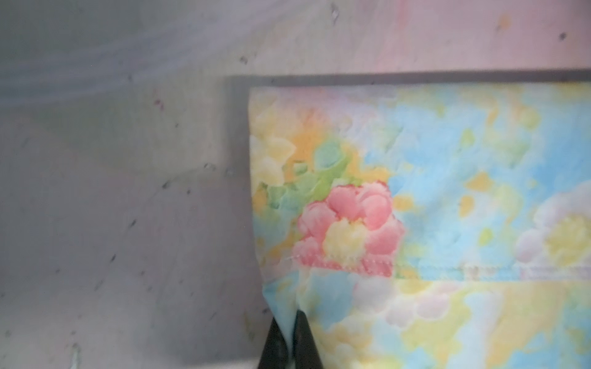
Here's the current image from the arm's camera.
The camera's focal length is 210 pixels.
As far as I can tell, point column 373, row 99 is 8.8 centimeters from the camera.
From the lens, point column 176, row 343 is about 9.8 centimeters away.
The vector from point column 176, row 343 to point column 417, row 351 has a length of 11.2 centimeters.
Point column 529, row 269 appears at a camera distance of 8.8 centimeters.
From where the picture was taken, point column 446, row 160 is about 8.7 centimeters away.
